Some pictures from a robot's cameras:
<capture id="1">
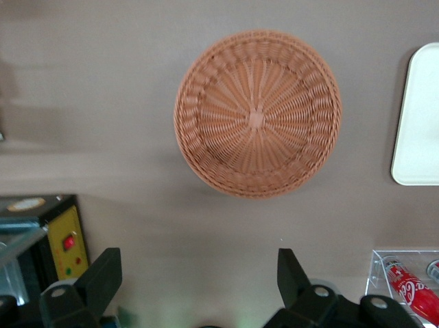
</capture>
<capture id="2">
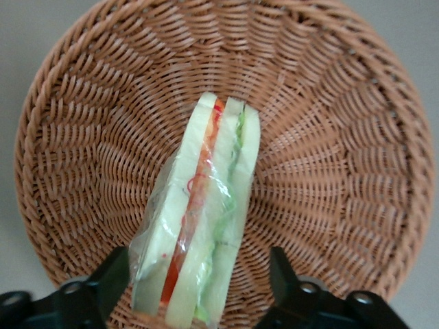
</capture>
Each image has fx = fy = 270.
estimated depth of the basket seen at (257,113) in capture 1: 508 mm
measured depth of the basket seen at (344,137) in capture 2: 207 mm
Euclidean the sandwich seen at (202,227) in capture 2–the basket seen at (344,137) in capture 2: 138 mm
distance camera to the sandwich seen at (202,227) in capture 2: 136 mm
